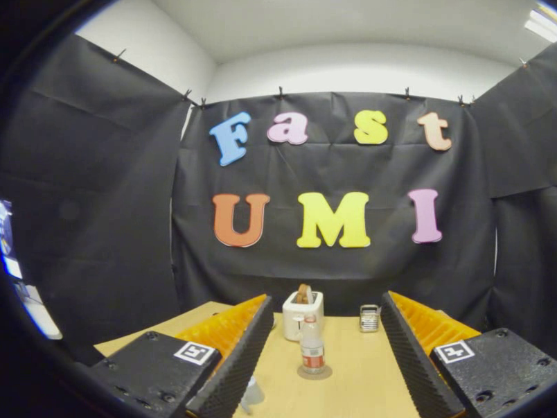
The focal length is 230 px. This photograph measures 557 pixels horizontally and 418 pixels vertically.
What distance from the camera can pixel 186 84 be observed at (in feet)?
5.89

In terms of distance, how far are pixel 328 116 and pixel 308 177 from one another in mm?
448

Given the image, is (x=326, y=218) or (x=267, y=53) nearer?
(x=326, y=218)

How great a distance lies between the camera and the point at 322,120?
3.922ft

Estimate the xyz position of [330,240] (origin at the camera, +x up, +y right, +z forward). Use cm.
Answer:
(-16.8, 23.5, 100.8)

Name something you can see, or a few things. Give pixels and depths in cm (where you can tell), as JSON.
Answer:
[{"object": "light wooden table", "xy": [354, 396]}, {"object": "small see-through cup", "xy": [251, 395]}, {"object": "orange label", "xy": [312, 354], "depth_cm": 44.0}, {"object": "white toaster", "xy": [298, 314]}]

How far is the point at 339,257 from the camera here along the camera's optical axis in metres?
0.98

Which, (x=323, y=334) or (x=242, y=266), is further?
(x=242, y=266)

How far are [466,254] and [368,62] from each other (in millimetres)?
1835

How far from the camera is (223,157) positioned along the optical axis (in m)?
1.34

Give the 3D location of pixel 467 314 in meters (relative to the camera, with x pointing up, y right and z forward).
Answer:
(-0.631, 0.911, 0.724)

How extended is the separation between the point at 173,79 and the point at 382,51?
77.28 inches

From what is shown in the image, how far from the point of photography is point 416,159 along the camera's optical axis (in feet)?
3.16

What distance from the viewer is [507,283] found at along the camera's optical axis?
0.59 m

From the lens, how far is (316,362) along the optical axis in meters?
0.44

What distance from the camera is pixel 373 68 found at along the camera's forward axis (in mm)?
1395

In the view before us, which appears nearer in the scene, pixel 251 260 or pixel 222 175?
pixel 251 260

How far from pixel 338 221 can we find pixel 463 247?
0.64 meters
